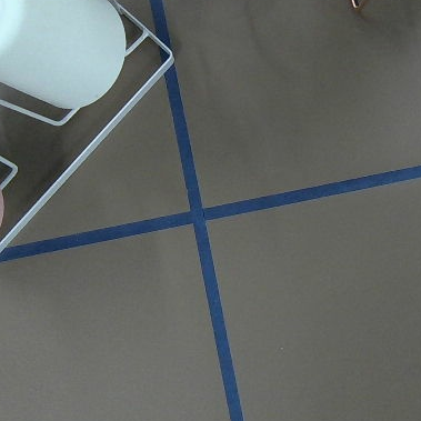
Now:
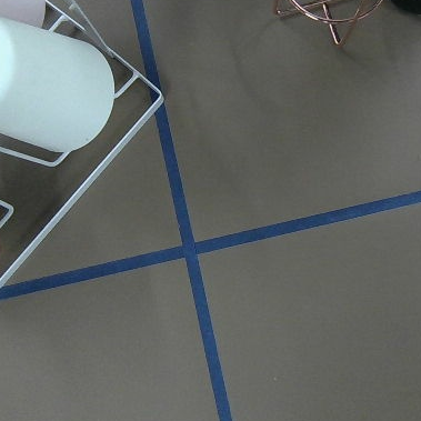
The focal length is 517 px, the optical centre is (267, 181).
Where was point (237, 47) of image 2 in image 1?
[251, 7]
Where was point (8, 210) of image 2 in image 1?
[12, 169]
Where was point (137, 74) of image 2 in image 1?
[147, 33]
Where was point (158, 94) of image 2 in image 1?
[168, 54]
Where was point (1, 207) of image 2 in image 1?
[5, 165]
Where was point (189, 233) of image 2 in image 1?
[197, 199]
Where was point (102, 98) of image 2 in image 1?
[112, 52]
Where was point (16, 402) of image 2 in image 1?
[18, 365]
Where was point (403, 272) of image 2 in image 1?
[415, 245]
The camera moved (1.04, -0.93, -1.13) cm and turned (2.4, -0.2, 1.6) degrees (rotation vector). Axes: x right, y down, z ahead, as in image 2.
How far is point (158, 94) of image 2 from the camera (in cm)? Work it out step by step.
Same point in image 1: (168, 54)
Lens distortion: small
Corrected for the turn = (168, 54) rotated by (-2.4, 0.2, -1.6) degrees = (168, 80)
Disparity in y = 80 - 94 = -14 px
Pixels from centre = 80 - 181 = -101 px
Depth = (focal length * move down - pixels from centre * move ahead) / disparity = (517 * (-0.93) - (-101) * (-1.13)) / (-14) = (-480.81 - 114.13) / (-14) = -594.94 / (-14) = 42.5 cm
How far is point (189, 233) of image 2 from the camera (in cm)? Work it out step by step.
Same point in image 1: (197, 199)
Lens distortion: small
Corrected for the turn = (197, 199) rotated by (-2.4, 0.2, -1.6) degrees = (200, 223)
Disparity in x = 200 - 189 = 11 px
Pixels from centre = 200 - 267 = -67 px
Depth = (focal length * move right - pixels from centre * move ahead) / disparity = (517 * 1.04 - (-67) * (-1.13)) / 11 = (537.68 - 75.71) / 11 = 461.97 / 11 = 42.0 cm
